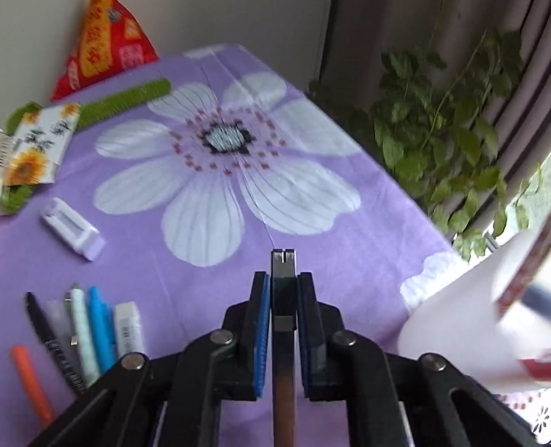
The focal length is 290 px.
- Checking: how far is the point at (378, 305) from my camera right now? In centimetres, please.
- ~18.0 cm
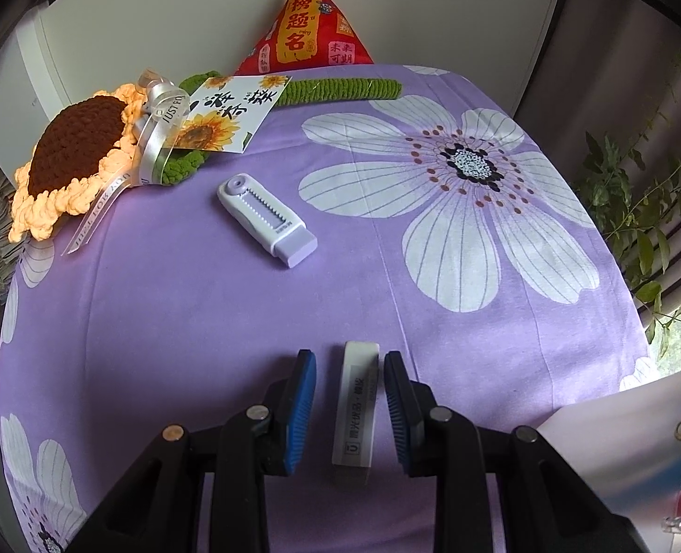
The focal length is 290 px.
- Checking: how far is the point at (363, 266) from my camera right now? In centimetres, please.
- ~15.0 cm
